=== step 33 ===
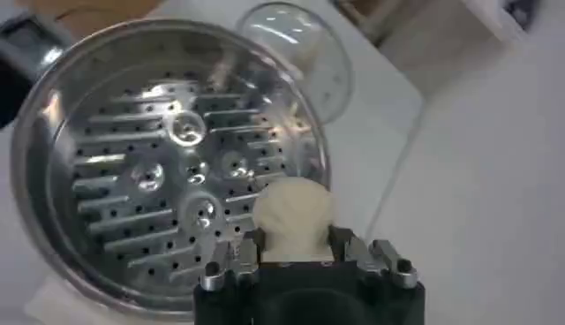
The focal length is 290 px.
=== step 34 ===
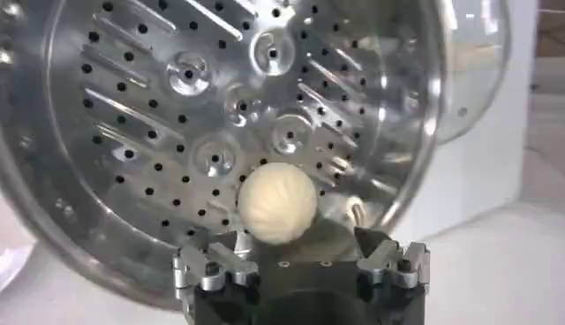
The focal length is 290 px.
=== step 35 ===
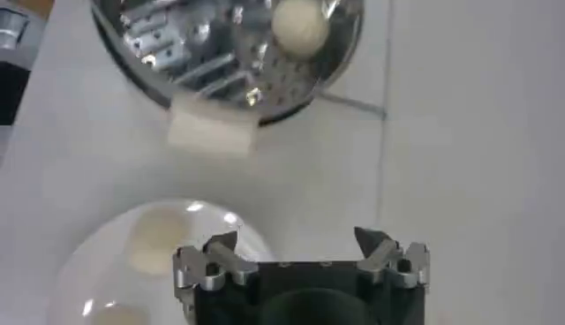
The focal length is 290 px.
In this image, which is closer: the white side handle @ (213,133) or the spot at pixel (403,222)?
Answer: white side handle @ (213,133)
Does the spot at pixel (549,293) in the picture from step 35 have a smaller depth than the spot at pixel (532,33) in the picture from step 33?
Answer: Nope.
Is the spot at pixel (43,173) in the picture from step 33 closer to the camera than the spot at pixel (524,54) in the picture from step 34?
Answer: Yep.
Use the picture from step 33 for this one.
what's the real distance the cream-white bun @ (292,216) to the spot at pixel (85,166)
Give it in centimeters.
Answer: 24.9
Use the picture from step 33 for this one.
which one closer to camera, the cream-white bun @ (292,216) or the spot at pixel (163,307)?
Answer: cream-white bun @ (292,216)
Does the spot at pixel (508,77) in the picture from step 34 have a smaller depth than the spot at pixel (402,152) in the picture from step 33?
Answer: Yep.
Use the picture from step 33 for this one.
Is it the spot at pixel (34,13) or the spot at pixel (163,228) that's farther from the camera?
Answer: spot at pixel (34,13)
